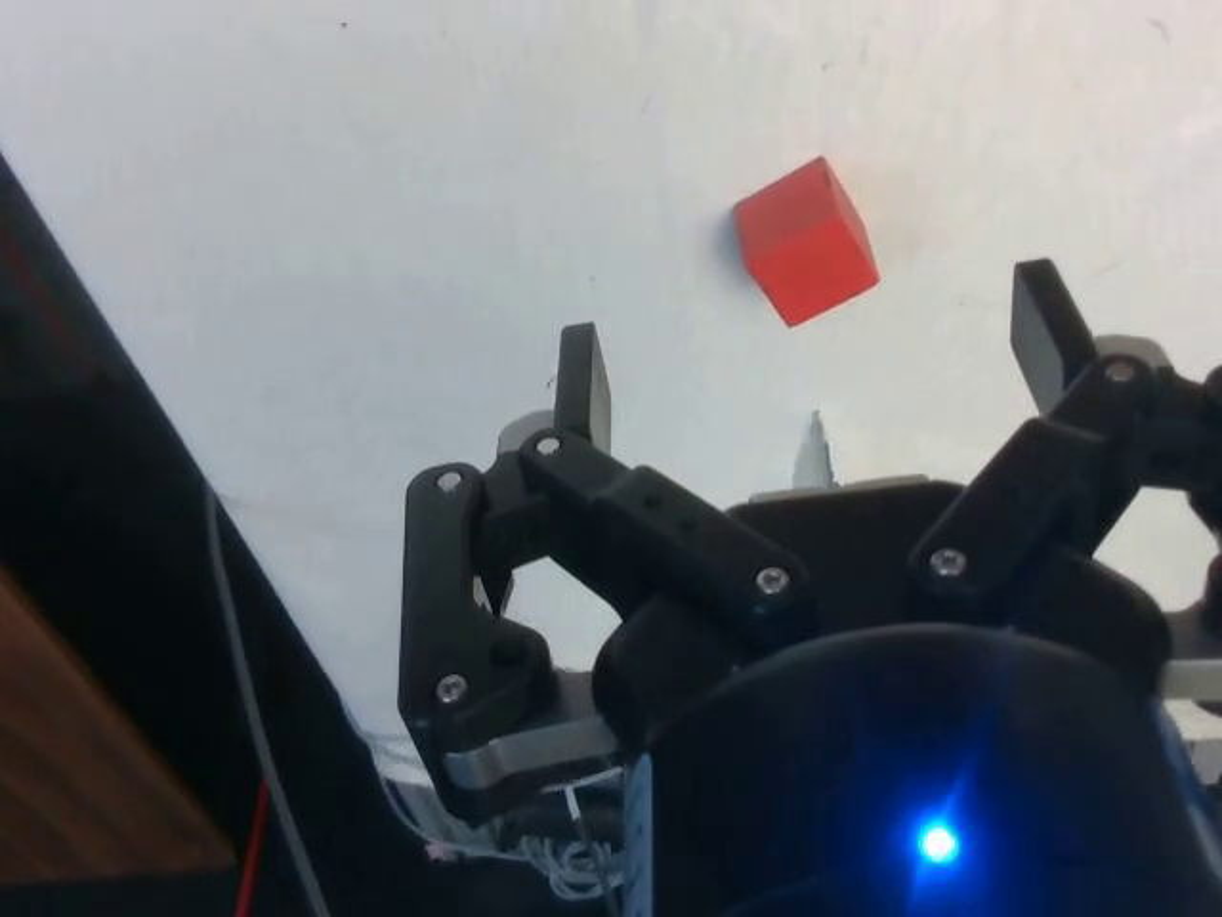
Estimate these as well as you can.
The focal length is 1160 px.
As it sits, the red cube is 0.05 m tall.
